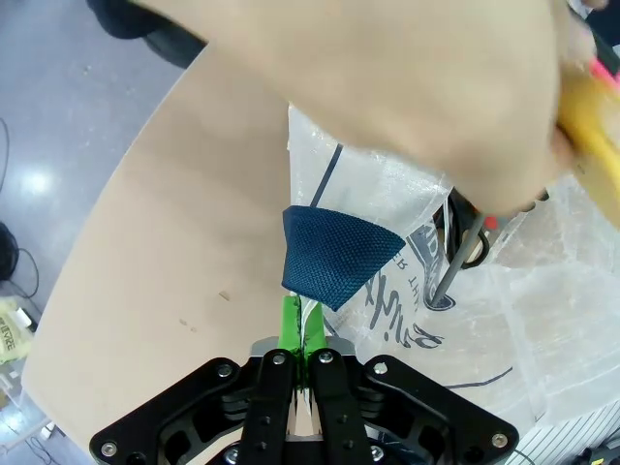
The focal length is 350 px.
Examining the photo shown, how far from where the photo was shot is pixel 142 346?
37.0 centimetres

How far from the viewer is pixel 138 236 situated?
363 millimetres

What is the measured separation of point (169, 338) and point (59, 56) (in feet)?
5.72

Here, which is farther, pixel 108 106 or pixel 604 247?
pixel 108 106

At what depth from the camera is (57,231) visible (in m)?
1.32

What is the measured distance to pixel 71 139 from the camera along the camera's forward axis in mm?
1294

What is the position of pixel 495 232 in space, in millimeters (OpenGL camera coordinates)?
(191, 5, -327)

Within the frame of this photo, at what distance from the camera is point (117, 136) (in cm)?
128.3

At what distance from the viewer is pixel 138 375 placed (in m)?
0.37

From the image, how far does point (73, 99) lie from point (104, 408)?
1.50 metres

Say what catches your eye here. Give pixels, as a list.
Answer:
- navy handle (334,254)

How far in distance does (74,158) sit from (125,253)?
51.64 inches

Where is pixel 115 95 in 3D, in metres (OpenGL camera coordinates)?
(-0.838, 0.611, -1.272)

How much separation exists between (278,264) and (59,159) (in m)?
1.52

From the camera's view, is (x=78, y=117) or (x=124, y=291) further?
(x=78, y=117)

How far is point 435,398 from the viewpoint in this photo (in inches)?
3.51

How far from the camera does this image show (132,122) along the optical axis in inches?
50.30
